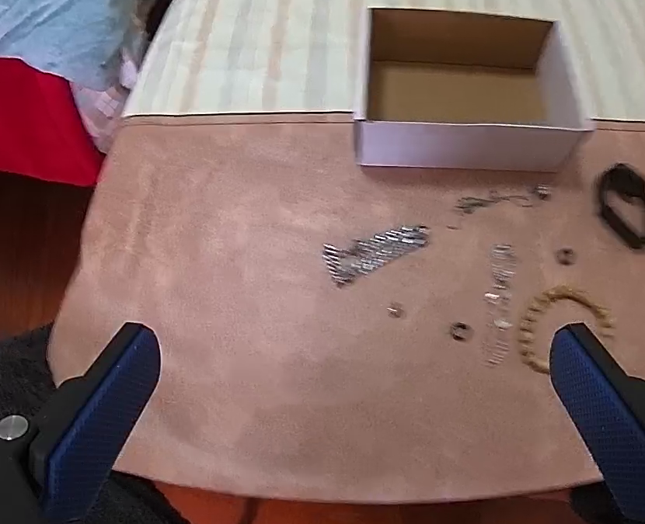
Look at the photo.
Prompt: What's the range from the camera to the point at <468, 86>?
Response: 0.408 m

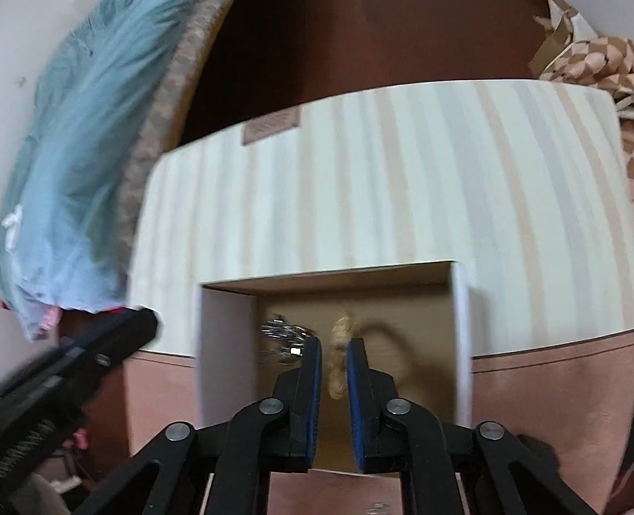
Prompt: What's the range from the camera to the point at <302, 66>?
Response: 0.948 m

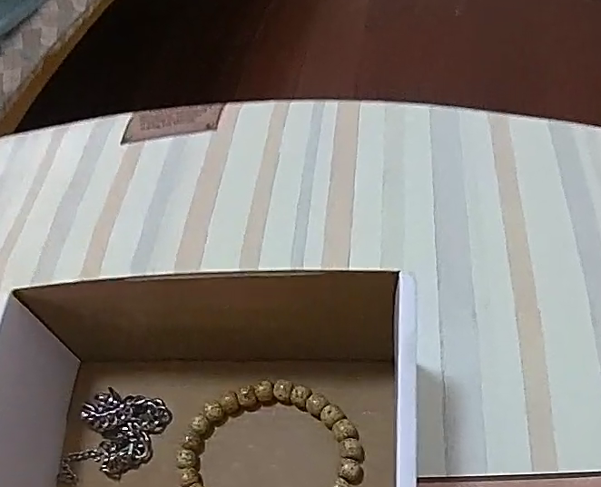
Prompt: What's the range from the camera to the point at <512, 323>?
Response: 0.257 m

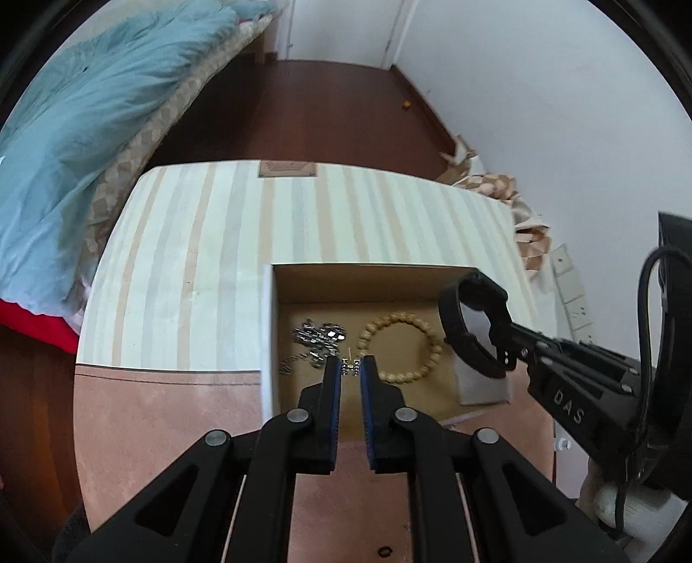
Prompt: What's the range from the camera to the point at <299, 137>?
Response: 1.010 m

